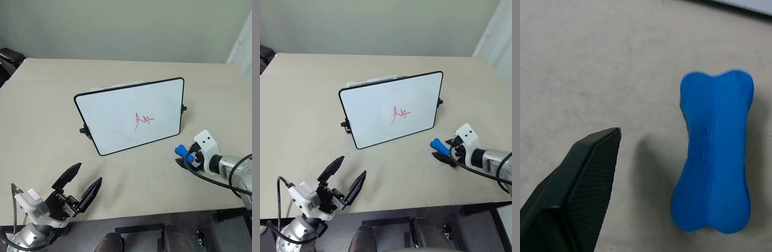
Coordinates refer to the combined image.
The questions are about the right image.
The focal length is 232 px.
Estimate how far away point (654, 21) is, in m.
0.149
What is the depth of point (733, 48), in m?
0.138
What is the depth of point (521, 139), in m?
0.123
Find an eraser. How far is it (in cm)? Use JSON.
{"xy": [716, 153], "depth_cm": 9.4}
